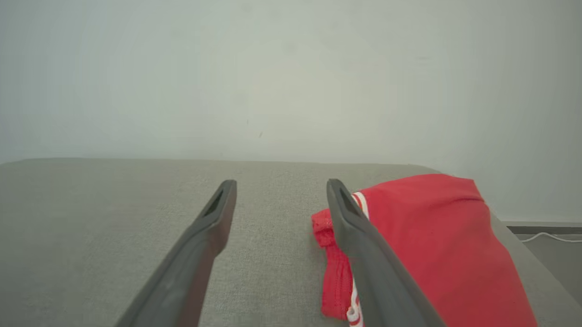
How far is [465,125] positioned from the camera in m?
0.575

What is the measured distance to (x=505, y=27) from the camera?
46.2 cm

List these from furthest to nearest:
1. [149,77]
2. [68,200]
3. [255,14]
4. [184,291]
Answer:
1. [149,77]
2. [255,14]
3. [68,200]
4. [184,291]

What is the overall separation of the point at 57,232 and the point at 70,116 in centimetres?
47.6

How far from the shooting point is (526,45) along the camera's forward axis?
47.5cm

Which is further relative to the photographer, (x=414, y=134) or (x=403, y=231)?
(x=414, y=134)

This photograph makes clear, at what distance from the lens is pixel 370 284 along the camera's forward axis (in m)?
0.063

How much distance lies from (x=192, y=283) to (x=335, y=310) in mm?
178

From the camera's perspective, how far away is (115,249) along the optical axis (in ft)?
0.886

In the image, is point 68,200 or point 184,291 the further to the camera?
point 68,200

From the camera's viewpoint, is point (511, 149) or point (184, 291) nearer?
point (184, 291)

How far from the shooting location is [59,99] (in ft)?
1.876

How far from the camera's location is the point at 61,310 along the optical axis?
212mm

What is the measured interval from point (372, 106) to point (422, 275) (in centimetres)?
43.6

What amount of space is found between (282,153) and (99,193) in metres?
0.406

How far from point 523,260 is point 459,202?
14.9 cm

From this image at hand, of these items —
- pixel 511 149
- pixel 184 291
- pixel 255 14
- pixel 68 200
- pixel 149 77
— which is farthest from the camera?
pixel 511 149

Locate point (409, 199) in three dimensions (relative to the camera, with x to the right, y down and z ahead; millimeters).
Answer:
(121, 36, 233)

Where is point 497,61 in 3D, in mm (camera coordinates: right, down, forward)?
(468, -231, 497)

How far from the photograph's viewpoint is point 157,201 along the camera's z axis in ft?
1.130

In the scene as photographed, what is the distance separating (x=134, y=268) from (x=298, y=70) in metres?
0.473

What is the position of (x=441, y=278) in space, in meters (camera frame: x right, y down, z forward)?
(0.139, 0.106, 0.209)

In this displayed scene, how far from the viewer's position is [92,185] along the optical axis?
0.384 meters
